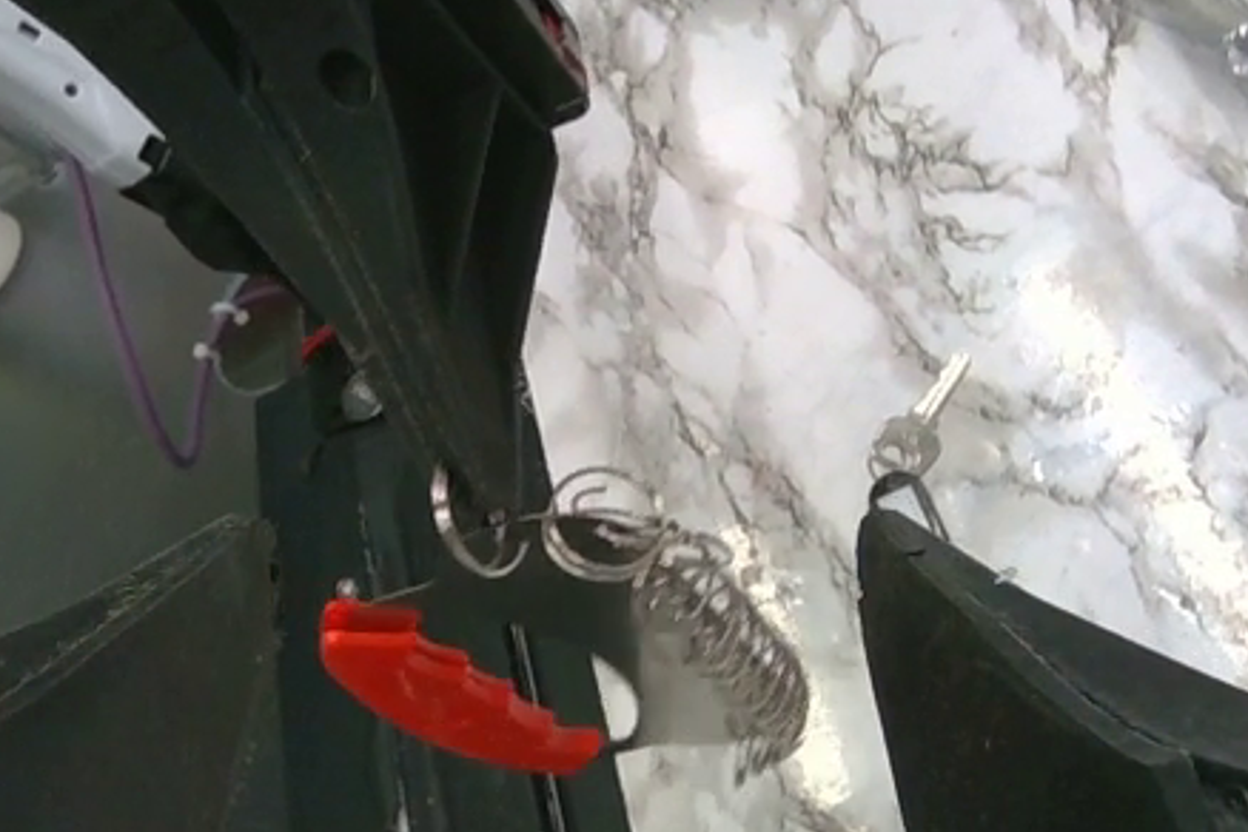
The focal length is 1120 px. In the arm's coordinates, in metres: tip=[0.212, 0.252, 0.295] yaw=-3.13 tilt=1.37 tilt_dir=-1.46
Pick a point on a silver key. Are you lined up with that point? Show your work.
Silver key: pixel (904, 451)
Going straight down, the gripper lands at: (969, 791)
Error right in the image ~ -0.005 m
Error up in the image ~ 0.124 m
Image right, in the arm's axes = (cos(yaw), sin(yaw)) = (cos(-3.13), sin(-3.13)) = (-1.000, -0.012)
Image up, in the arm's axes = (-sin(yaw), cos(yaw)) = (0.012, -1.000)
Move = error right * image right + error up * image up = -0.005 * (-1.000, -0.012) + 0.124 * (0.012, -1.000) = (0.006, -0.124) m
Goal = tip + move = (0.212, 0.252) + (0.006, -0.124) = (0.218, 0.128) m
Length of the move = sqrt(0.006**2 + (-0.124)**2) = 0.124 m
Lined up (within 0.02 m)? 0.124 >= 0.02, so no
